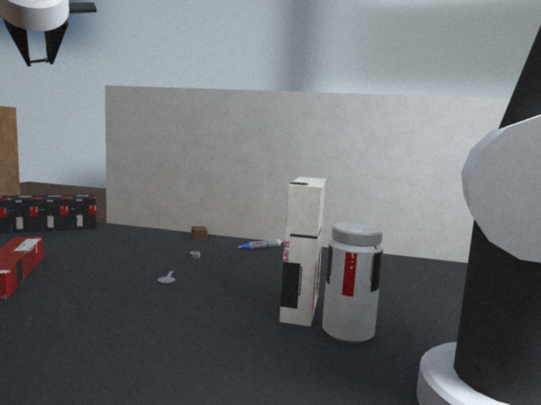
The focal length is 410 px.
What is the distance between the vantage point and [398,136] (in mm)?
1083

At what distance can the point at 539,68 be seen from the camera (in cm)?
28.5

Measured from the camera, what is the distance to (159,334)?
1.485ft

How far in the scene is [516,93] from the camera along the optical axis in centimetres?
30.2

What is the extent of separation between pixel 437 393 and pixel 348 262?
151 mm

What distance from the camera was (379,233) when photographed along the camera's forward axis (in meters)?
0.44

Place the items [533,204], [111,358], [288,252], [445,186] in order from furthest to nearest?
[445,186] → [288,252] → [111,358] → [533,204]

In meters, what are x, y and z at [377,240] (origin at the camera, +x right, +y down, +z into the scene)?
(0.114, 0.041, 0.439)

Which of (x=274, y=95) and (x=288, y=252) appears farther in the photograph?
(x=274, y=95)

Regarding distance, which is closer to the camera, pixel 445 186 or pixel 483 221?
pixel 483 221

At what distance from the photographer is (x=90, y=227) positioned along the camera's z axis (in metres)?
0.89

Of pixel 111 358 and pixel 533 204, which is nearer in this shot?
pixel 533 204

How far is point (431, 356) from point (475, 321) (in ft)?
0.23

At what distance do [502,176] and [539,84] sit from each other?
0.232 ft

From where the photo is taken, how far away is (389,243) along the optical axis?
113.0cm

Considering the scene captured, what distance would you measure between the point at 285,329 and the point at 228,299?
108 millimetres

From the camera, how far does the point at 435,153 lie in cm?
106.9

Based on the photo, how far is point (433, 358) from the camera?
36.7 centimetres

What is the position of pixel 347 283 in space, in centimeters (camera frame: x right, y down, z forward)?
(8.3, 8.7, 44.0)

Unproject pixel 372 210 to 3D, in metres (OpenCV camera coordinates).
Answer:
(0.282, 0.023, 1.127)

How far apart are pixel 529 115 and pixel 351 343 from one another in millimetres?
289

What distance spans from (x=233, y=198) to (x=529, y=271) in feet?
3.17

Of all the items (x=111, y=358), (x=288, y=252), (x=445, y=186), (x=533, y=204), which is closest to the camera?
(x=533, y=204)
